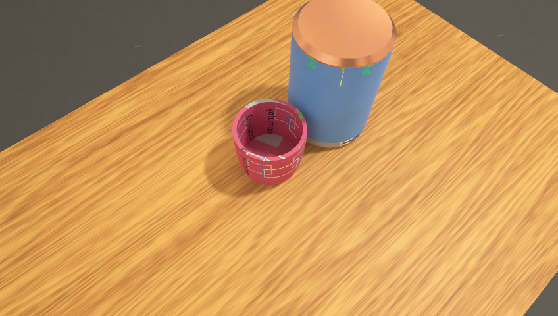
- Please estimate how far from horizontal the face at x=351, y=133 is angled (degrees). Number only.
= 90
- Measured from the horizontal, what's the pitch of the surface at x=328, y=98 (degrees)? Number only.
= 90
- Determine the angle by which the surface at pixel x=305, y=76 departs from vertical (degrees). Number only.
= 0
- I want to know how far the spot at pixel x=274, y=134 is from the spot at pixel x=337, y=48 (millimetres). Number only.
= 112
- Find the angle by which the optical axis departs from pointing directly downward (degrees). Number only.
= 30
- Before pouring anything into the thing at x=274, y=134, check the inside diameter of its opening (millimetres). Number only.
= 51
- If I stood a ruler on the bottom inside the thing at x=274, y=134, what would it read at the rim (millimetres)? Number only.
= 42
